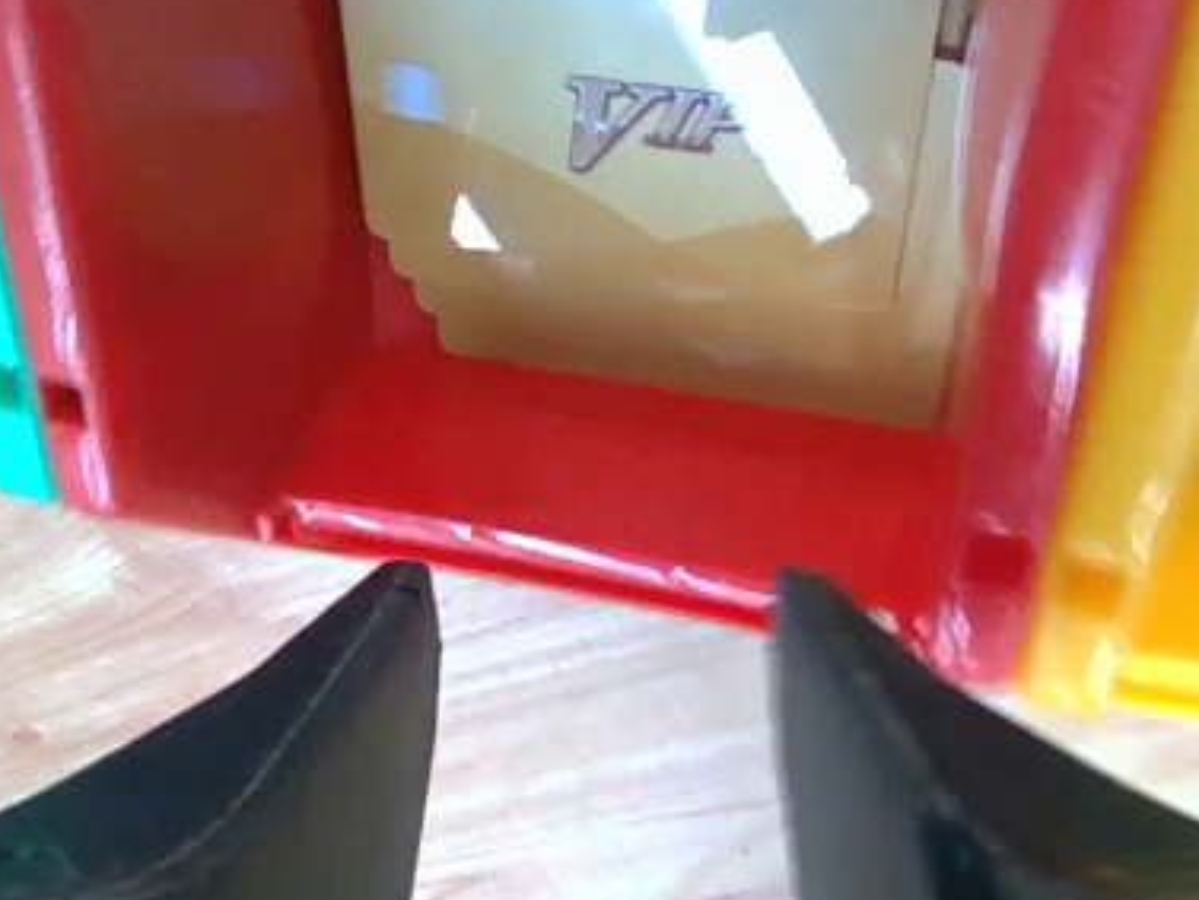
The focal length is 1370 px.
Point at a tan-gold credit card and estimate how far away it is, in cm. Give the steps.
Pixel: (637, 96)
Edge pixels: (352, 86), (916, 135)
Apparent span = √((916 − 352)² + (135 − 86)²) = 566 px
Real span ≈ 8.5 cm
Depth = focal length × real span ÷ apparent span = 1370 × 8.5 ÷ 566 = 20.6 cm
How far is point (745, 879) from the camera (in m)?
0.296
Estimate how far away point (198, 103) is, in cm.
17.4
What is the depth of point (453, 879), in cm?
32.1
